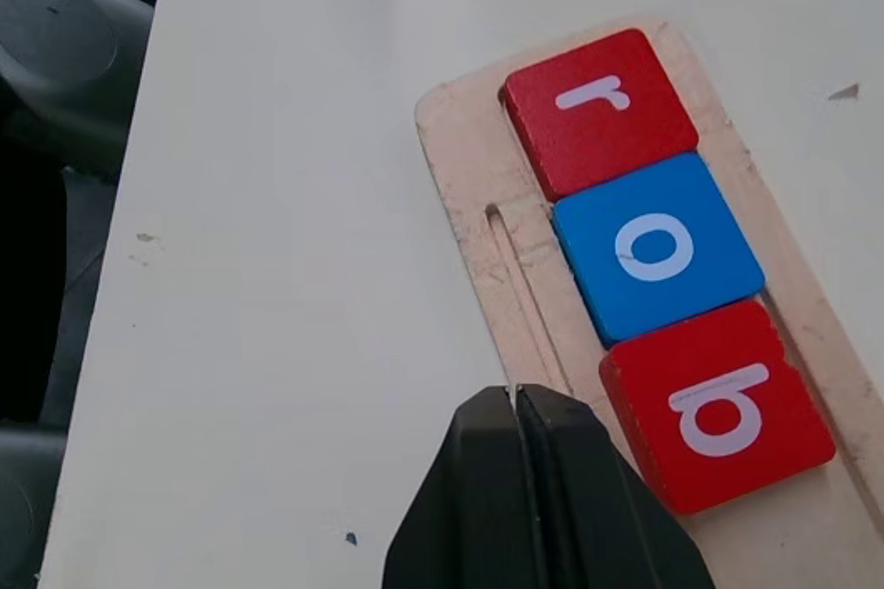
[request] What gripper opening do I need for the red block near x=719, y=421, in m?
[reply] 0.029 m
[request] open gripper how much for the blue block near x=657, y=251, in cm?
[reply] 3.1 cm
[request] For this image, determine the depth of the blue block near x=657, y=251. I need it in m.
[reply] 0.119 m
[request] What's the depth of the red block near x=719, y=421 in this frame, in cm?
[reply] 10.6 cm
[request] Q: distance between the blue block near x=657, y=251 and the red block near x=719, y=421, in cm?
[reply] 3.3 cm
